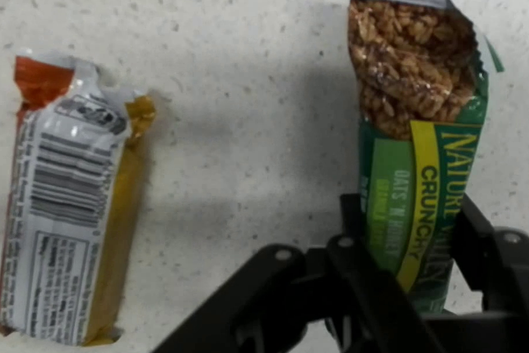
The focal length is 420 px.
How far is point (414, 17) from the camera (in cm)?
12.1
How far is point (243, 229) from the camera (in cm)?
18.8
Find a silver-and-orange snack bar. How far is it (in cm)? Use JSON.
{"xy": [67, 203], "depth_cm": 15.3}
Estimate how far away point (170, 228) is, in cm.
18.6
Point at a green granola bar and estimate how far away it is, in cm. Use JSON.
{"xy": [419, 155], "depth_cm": 13.1}
